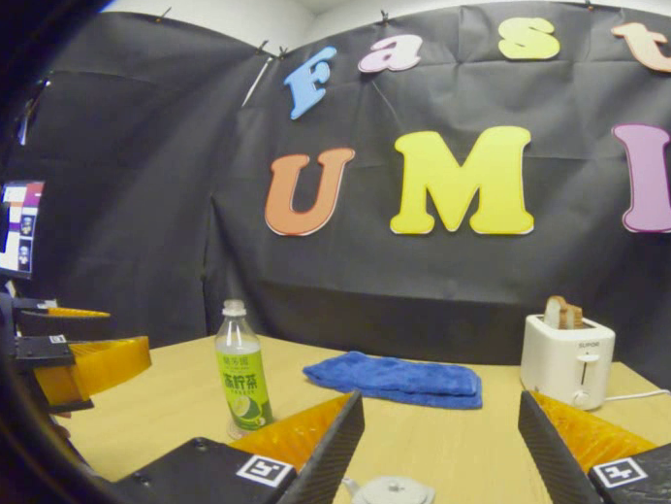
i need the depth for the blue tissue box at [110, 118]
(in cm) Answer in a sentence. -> I can't spot any blue tissue box.
